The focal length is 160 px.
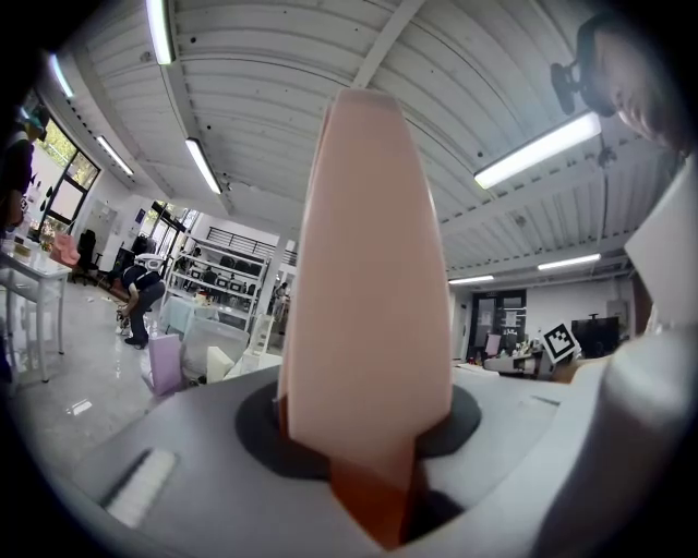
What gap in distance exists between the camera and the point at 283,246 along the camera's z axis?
12.546 feet

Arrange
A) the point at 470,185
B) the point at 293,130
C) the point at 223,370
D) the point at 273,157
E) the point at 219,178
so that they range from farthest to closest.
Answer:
the point at 219,178
the point at 273,157
the point at 470,185
the point at 293,130
the point at 223,370

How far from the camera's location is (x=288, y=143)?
1.590 metres

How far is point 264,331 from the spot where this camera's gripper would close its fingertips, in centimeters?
99.1

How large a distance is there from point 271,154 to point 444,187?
91.02 inches

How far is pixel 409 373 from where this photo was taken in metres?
0.061

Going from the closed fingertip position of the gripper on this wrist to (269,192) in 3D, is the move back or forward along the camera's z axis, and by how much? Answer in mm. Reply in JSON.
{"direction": "forward", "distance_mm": 2508}

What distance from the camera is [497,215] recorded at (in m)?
1.655

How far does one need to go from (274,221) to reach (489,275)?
5.186 metres

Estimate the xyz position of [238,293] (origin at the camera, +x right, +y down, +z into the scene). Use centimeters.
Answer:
(-231.1, 33.8, 295.7)

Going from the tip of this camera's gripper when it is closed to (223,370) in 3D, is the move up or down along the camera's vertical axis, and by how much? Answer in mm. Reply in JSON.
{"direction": "down", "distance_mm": 426}

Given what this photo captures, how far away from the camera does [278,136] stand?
1495 mm

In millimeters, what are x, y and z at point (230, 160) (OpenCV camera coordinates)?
(-1861, -1793, 1869)

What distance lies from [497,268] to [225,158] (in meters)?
5.717

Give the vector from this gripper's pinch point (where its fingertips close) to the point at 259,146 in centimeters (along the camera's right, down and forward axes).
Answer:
(-121.7, -175.9, 152.9)

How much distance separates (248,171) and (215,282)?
2.282m

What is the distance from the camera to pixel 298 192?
2.531 m

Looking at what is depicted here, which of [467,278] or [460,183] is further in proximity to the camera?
[467,278]

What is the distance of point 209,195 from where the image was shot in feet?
9.113

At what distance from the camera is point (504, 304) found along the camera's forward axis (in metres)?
3.953

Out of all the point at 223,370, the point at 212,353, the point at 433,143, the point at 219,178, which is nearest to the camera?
the point at 223,370

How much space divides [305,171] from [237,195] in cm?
189.9

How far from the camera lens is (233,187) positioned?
255.2 centimetres

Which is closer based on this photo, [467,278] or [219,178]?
[219,178]

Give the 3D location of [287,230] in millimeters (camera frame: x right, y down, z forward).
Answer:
(-1616, -1173, 3884)

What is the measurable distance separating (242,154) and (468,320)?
7056 mm

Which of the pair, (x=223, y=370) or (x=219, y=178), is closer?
(x=223, y=370)
